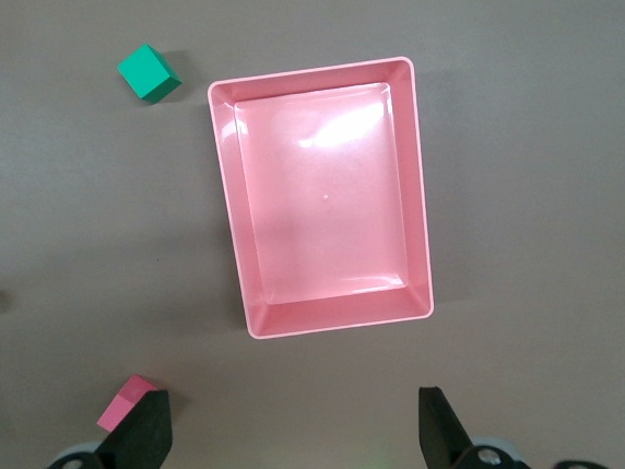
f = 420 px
Q: depth of point column 295, row 1
In inches, please. Leave out the unit.
A: 22.1
Q: Point column 585, row 303: less than 20 inches from camera? Reply YES or NO.
A: NO.
Q: Which one is closer up, point column 329, row 262 or point column 162, row 401?
A: point column 162, row 401
Q: what is distance of point column 544, row 361 to the camera
In inches, please. Leave out the unit.
A: 25.5
Q: What distance separates point column 389, row 244 from the camera? In inches, please. Leave out the unit.
A: 24.3
Q: What's the camera's distance to point column 492, row 281? In inches, please. Leave out the unit.
A: 24.6
